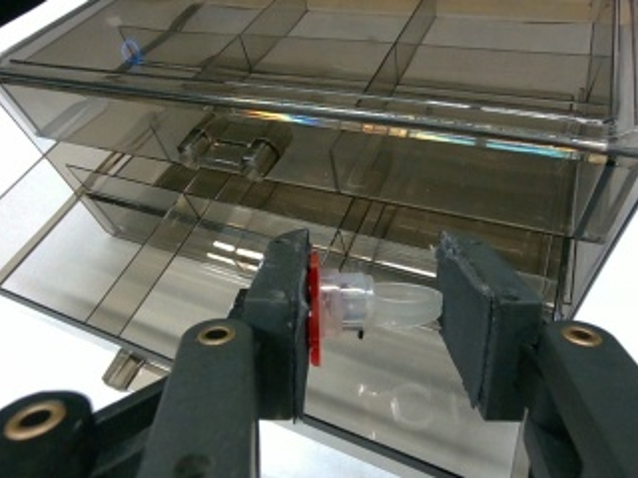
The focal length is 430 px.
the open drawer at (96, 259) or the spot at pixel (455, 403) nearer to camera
the spot at pixel (455, 403)
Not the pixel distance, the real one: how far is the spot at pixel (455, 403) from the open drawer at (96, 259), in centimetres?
19.9 cm
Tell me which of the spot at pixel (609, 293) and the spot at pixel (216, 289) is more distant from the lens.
the spot at pixel (216, 289)
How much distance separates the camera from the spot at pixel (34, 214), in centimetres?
19.8 cm
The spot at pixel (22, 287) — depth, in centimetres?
24.0 cm
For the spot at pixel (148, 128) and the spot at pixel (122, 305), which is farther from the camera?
the spot at pixel (122, 305)
